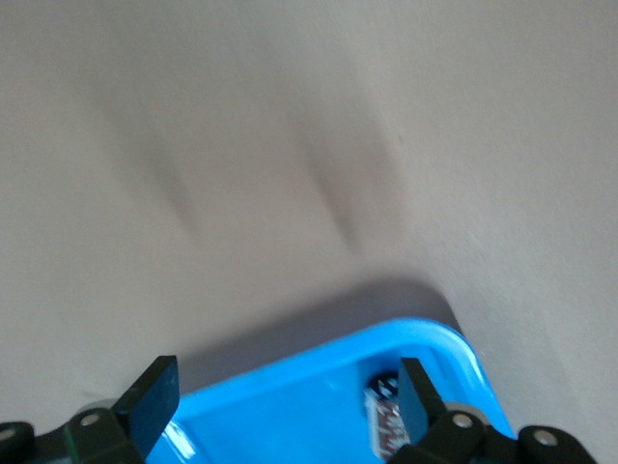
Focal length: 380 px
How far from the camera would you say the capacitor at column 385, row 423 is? 221 mm.
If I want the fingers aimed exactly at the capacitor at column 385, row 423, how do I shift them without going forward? Right 54 mm, down 54 mm.
